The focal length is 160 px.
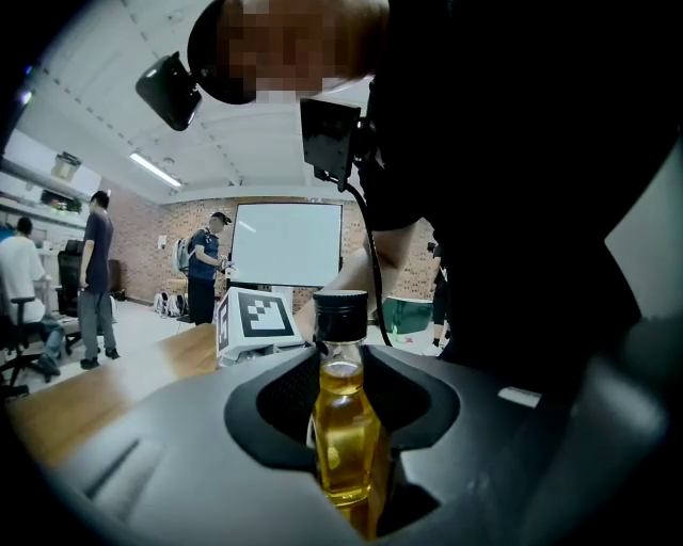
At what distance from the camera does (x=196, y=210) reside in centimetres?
263.4

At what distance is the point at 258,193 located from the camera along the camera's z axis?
2843 millimetres

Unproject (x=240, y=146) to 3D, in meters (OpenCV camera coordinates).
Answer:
(-1.592, -1.935, 1.936)

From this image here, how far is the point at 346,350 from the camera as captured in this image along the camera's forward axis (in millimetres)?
85

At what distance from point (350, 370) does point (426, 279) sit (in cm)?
385.0

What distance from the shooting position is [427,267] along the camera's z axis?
3430 mm

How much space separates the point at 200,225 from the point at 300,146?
8.337 feet

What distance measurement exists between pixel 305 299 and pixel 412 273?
231.8cm

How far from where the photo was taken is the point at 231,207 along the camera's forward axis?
276.9 centimetres

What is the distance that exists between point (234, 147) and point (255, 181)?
107.2 cm

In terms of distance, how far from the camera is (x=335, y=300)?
81mm

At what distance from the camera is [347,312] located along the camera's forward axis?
82mm

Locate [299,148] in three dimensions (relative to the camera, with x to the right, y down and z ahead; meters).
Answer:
(-0.662, -1.893, 2.153)

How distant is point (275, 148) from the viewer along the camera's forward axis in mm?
2108

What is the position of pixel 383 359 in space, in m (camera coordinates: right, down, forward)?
(0.023, 0.050, 0.079)

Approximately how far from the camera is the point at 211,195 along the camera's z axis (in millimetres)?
2685

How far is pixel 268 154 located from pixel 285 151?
1.007ft
